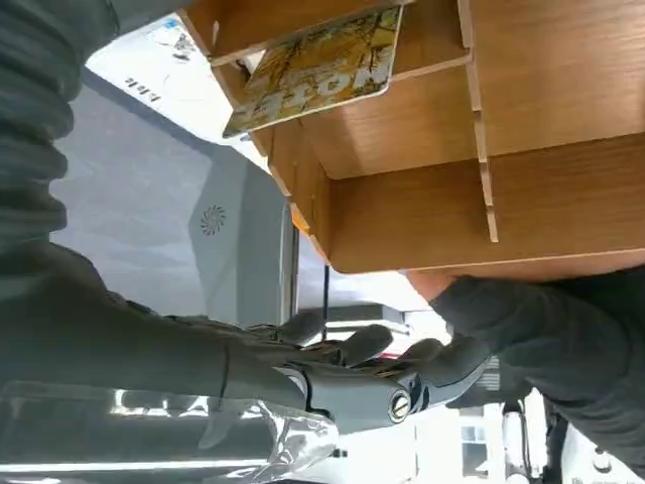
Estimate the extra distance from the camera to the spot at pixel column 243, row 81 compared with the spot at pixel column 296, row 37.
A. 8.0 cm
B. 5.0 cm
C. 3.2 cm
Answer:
C
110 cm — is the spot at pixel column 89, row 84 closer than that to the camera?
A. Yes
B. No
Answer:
B
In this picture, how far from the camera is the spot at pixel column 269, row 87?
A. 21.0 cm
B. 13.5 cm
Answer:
B
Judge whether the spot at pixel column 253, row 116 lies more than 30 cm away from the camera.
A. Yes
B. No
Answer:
B
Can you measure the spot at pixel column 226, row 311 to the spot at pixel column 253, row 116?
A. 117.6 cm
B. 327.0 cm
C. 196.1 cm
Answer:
A
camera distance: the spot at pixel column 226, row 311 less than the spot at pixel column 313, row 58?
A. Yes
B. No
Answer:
B
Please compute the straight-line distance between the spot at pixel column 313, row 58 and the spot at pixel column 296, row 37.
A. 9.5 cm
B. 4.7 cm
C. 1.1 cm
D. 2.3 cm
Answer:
D
